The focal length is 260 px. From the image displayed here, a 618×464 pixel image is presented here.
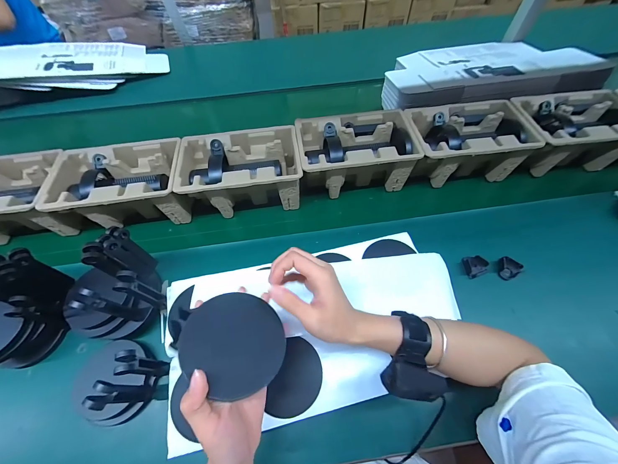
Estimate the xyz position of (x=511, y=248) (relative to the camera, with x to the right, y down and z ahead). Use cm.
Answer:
(53.5, 4.4, 69.1)

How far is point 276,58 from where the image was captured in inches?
36.58

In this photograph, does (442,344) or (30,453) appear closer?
(442,344)

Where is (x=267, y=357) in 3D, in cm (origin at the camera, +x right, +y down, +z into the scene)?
(-4.1, 12.4, 25.8)

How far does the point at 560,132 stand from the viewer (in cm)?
50.6

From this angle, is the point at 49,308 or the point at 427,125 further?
the point at 427,125

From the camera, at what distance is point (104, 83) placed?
78.8cm

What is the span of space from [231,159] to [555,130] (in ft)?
2.070

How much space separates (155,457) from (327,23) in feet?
6.276

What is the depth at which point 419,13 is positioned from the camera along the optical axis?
5.074 ft

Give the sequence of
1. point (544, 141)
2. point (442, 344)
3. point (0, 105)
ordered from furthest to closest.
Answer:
1. point (0, 105)
2. point (544, 141)
3. point (442, 344)

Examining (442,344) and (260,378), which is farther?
(442,344)

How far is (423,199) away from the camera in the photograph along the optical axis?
1.985ft

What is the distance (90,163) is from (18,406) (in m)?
0.407

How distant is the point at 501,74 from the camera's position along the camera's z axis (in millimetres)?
601

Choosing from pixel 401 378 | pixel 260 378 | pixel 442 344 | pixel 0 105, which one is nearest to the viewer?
pixel 260 378

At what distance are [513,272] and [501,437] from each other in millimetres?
272

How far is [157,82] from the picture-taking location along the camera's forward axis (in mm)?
877

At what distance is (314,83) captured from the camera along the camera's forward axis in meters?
0.933

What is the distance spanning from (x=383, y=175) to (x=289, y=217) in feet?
0.725

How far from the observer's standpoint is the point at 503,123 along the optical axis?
1.767 ft

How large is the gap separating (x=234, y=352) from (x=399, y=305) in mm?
272

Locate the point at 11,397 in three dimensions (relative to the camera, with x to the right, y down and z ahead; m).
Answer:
(-0.430, 0.239, 0.378)
